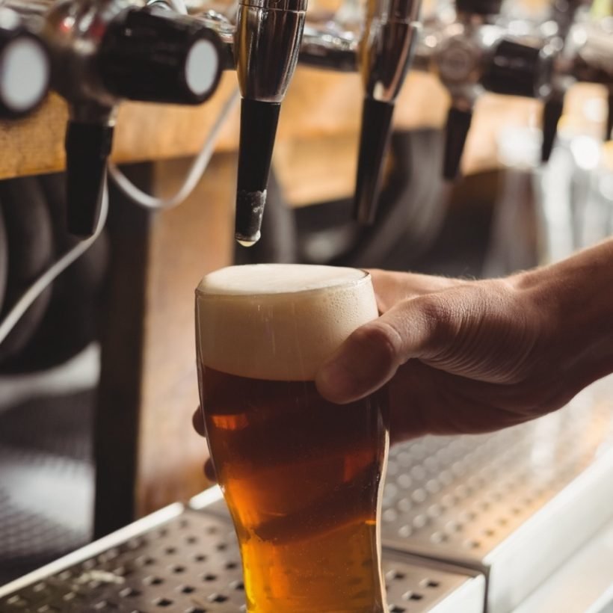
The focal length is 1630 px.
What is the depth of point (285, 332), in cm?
78.2
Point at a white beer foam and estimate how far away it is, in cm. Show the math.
Pixel: (279, 318)
Opposite edges: (197, 333), (375, 301)
Apparent span = √((375 - 197)² + (333 - 301)²) = 181 px
Actual span ≈ 8.8 cm
Depth = focal length × actual span / apparent span = 1630 × 8.8 / 181 = 79.2 cm
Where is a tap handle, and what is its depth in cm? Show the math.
Pixel: (160, 57)
Opposite edges: (100, 48), (221, 66)
Apparent span = √((221 - 100)² + (66 - 48)²) = 122 px
Actual span ≈ 5.4 cm
Depth = focal length × actual span / apparent span = 1630 × 5.4 / 122 = 72.1 cm
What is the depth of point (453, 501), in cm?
109.2
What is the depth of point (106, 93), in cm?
73.6
